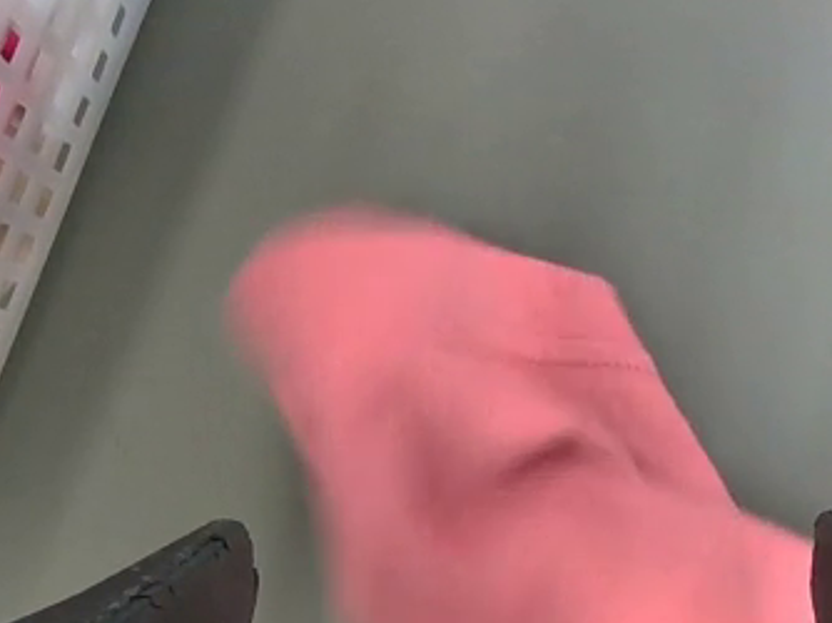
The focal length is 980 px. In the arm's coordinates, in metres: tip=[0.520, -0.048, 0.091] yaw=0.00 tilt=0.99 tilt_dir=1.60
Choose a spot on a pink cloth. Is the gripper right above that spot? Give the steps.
Pink cloth: at (554, 579)
Going straight down, the gripper lands at: (539, 541)
Gap right in the image ~ 0.003 m
Gap up in the image ~ -0.008 m
Image right, in the arm's axes = (cos(yaw), sin(yaw)) = (cos(0.00), sin(0.00)) = (1.000, 0.000)
Image up, in the arm's axes = (-sin(yaw), cos(yaw)) = (0.000, 1.000)
Move = gap right * image right + gap up * image up = 0.003 * (1.000, 0.000) + (-0.008) * (0.000, 1.000) = (0.003, -0.008) m
Target = tip + move = (0.520, -0.048) + (0.003, -0.008) = (0.523, -0.056) m
Distance to move = sqrt(0.003**2 + (-0.008)**2) = 0.009 m
Lined up (within 0.02 m)? 0.009 < 0.02, so yes
